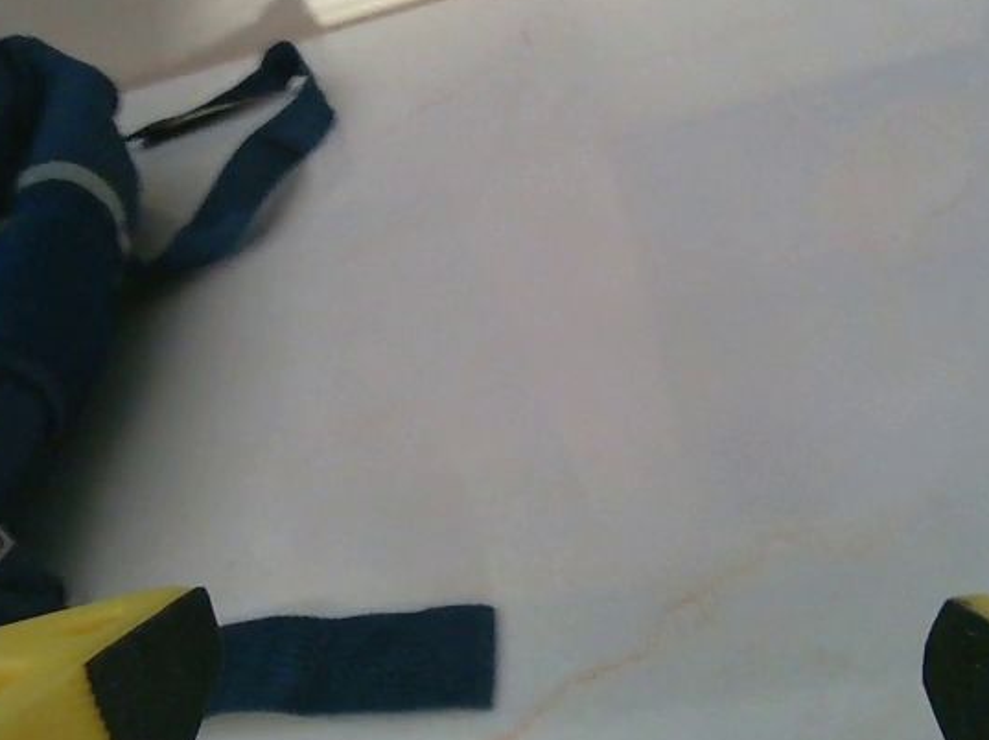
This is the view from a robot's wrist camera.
How far would my fingertips travel in a straight line to get to the bag seen at column 58, row 214?
[A] 24.0 cm [B] 44.4 cm [C] 82.2 cm [D] 152.1 cm
-> [A]
what sideways move puts the gripper in line with the dark strap seen at column 291, row 135?
[A] left 13.1 cm [B] right 13.1 cm
-> [A]
Along the approach vector, what's the offset from the TCP to the dark strap seen at column 291, row 135?
[A] 14.7 cm [B] 28.4 cm [C] 7.6 cm
-> [B]
